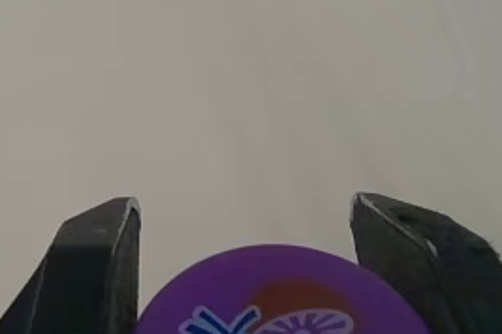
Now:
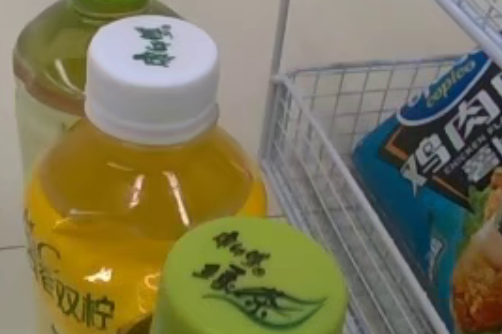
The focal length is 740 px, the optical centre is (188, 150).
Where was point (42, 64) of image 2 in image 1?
out of view
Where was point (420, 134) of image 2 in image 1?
out of view
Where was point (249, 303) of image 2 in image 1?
moved
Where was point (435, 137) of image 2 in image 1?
out of view
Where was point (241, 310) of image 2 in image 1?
moved
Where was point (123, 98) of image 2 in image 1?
out of view
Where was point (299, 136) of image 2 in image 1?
out of view
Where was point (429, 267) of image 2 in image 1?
out of view
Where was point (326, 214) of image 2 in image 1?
out of view
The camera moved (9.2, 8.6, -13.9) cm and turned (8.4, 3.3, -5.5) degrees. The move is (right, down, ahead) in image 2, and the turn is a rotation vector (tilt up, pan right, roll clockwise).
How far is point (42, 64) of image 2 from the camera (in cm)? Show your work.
Match in image 1: out of view, so can't triangulate
Depth ≈ 22.7 cm
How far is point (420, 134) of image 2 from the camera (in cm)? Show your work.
Match in image 1: out of view, so can't triangulate
Depth ≈ 30.1 cm
